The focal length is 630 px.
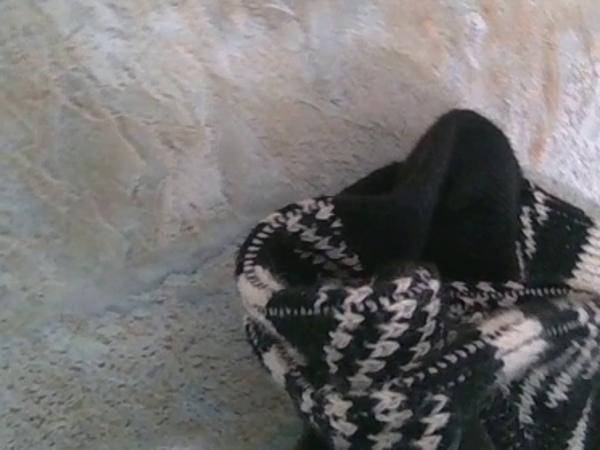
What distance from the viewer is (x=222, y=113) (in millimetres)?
101

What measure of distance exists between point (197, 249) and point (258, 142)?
0.02 m

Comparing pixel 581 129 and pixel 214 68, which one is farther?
pixel 581 129

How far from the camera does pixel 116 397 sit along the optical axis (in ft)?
0.33

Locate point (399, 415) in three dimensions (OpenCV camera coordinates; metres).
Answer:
(0.011, 0.021, 0.070)

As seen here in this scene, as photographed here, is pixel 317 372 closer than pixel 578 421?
Yes

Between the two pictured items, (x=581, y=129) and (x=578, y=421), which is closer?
(x=578, y=421)

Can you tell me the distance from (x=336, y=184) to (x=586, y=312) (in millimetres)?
49

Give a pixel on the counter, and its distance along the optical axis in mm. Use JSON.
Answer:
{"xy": [65, 132], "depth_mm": 92}

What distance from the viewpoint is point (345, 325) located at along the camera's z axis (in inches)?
3.00

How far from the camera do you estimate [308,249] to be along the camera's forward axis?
96 millimetres

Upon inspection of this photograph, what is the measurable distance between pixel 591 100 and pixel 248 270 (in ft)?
0.30

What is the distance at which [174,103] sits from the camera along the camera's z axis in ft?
0.32

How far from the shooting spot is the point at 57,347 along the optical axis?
0.314ft

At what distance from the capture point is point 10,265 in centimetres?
9.2

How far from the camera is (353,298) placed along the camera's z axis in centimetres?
7.6

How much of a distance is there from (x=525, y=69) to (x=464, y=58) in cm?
1.6

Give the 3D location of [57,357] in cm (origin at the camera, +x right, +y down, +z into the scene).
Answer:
(-3.4, 1.9, 9.6)
